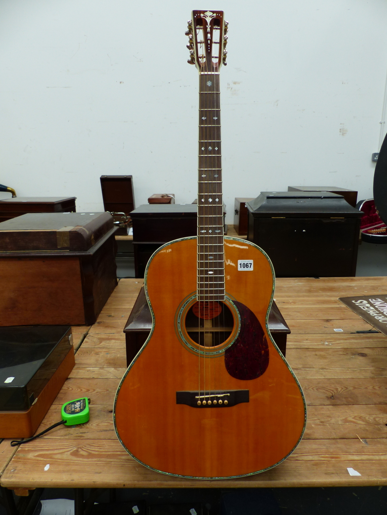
Operator: At what distance from the camera does the wooden box located at [144, 326] appear, in meters? Round it.
Robot: 0.92 m
Operator: Which is bigger, the guitar bridge or the wooden box located at [144, 326]?
Robot: the wooden box
